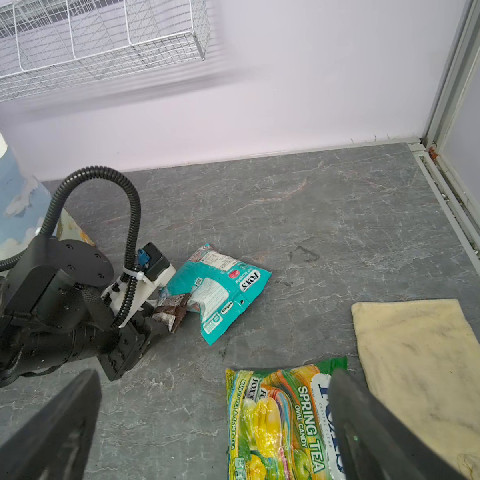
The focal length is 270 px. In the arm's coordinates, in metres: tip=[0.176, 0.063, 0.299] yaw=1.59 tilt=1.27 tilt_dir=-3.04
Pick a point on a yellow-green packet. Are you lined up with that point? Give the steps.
Yellow-green packet: pixel (286, 424)
Going straight down, the gripper lands at: (273, 476)
Offset right in the picture ≈ 0.023 m
Offset up in the picture ≈ 0.037 m
Picture right, in the arm's axes = (cos(yaw), sin(yaw)) = (cos(1.59), sin(1.59)) = (-0.019, 1.000)
Picture up, in the arm's axes = (-sin(yaw), cos(yaw)) = (-1.000, -0.019)
Move = offset right * picture right + offset up * picture up = 0.023 * (-0.019, 1.000) + 0.037 * (-1.000, -0.019) = (-0.037, 0.022) m
Target = tip + move = (0.176, 0.063) + (-0.037, 0.022) = (0.139, 0.085) m
Distance to move = sqrt((-0.037)^2 + 0.022^2) = 0.043 m
Lined up (within 0.02 m)? 0.043 >= 0.02, so no
